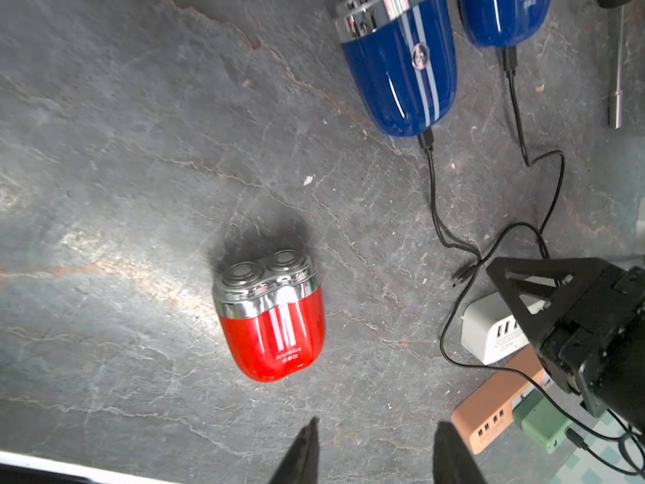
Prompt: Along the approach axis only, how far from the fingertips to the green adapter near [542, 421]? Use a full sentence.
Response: Counting only the direction the gripper points, the green adapter near [542, 421] is ahead of the jaw tips by 18.4 cm.

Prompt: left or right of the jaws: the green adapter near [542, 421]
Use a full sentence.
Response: With the gripper as reference, the green adapter near [542, 421] sits to the right.

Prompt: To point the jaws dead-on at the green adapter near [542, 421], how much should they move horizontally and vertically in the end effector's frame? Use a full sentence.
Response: The alignment correction needed for the green adapter near [542, 421] in the gripper's own frame is 18.2 cm right and 22.0 cm down.

